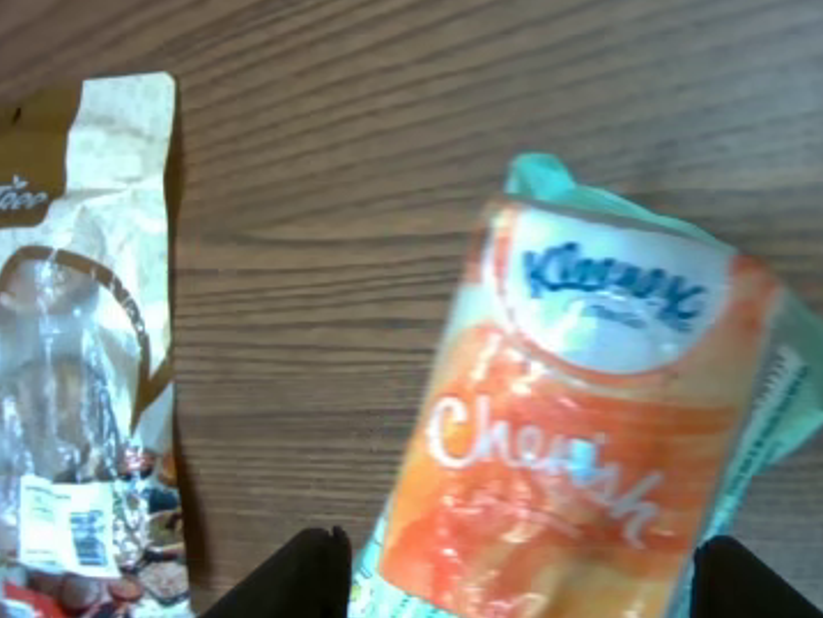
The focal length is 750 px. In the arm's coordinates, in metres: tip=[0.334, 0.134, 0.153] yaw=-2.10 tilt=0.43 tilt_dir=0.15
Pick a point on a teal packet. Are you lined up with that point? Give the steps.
Teal packet: pixel (640, 373)
Spot straight below the gripper: (575, 489)
Gap right in the image: about 0.010 m
Gap up in the image: about 0.021 m
Image right, in the arm's axes = (cos(yaw), sin(yaw)) = (cos(-2.10), sin(-2.10)) = (-0.505, -0.863)
Image up, in the arm's axes = (-sin(yaw), cos(yaw)) = (0.863, -0.505)
Move = gap right * image right + gap up * image up = 0.010 * (-0.505, -0.863) + 0.021 * (0.863, -0.505) = (0.013, -0.019) m
New position = tip + move = (0.334, 0.134) + (0.013, -0.019) = (0.347, 0.115) m
Length of the move = sqrt(0.013^2 + (-0.019)^2) = 0.023 m
Lined up (within 0.02 m)? 0.023 >= 0.02, so no
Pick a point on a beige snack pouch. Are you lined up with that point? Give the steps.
Beige snack pouch: pixel (37, 534)
Spot straight below the gripper: (575, 489)
Gap right in the image: about -0.246 m
Gap up in the image: about -0.084 m
Image right, in the arm's axes = (cos(yaw), sin(yaw)) = (cos(-2.10), sin(-2.10)) = (-0.505, -0.863)
Image up, in the arm's axes = (-sin(yaw), cos(yaw)) = (0.863, -0.505)
Move = gap right * image right + gap up * image up = -0.246 * (-0.505, -0.863) + (-0.084) * (0.863, -0.505) = (0.052, 0.255) m
New position = tip + move = (0.334, 0.134) + (0.052, 0.255) = (0.386, 0.389) m
Length of the move = sqrt(0.052^2 + 0.255^2) = 0.260 m
Lined up (within 0.02 m)? 0.260 >= 0.02, so no
